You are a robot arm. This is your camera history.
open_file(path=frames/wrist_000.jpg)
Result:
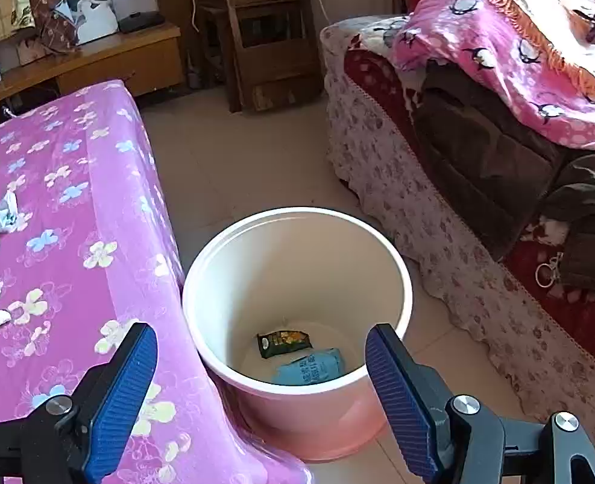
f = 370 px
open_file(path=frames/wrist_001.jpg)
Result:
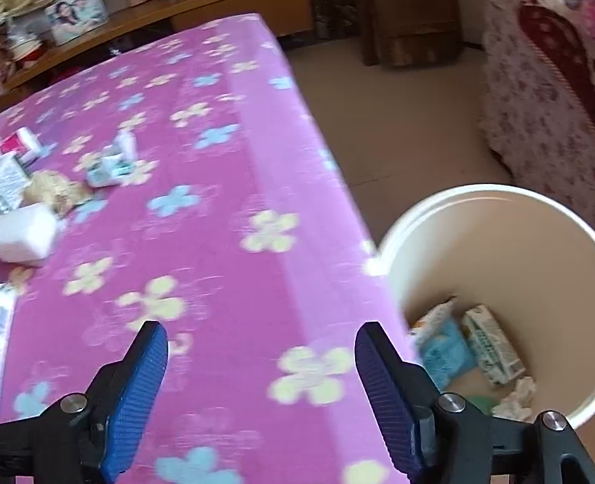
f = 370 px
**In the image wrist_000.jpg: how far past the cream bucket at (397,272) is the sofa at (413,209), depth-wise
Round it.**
0.33m

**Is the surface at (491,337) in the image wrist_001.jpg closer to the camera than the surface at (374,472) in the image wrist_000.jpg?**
yep

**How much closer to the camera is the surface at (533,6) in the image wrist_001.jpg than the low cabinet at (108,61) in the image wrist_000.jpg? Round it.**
0.77m

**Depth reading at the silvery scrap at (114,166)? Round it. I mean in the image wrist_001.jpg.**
0.31m

